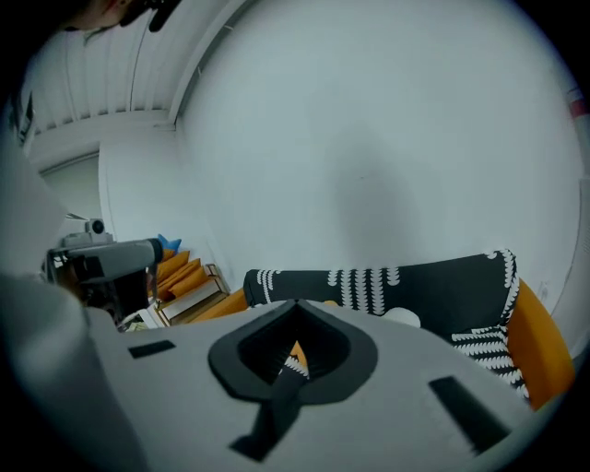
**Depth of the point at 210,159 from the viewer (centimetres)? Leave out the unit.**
100.8

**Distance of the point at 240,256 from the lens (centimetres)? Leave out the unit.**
118.0

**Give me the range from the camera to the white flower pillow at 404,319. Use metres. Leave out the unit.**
0.379

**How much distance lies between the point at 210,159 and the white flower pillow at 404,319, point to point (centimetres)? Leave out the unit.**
160.5

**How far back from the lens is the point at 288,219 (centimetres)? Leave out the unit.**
73.6

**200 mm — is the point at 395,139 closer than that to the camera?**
no

